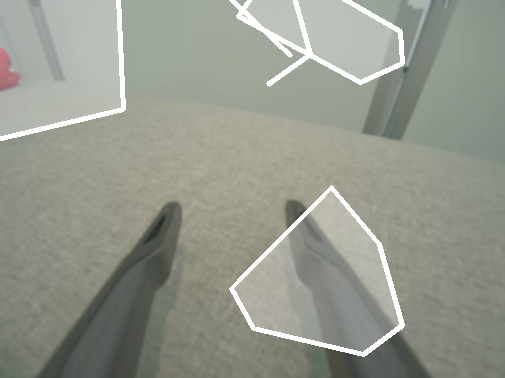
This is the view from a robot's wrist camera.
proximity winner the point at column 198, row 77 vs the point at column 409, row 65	the point at column 409, row 65
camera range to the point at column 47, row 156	17 cm
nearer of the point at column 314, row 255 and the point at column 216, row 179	the point at column 314, row 255
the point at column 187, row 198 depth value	14 cm
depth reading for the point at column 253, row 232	12 cm
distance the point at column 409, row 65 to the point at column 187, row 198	49 cm
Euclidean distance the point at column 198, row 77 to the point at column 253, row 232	59 cm
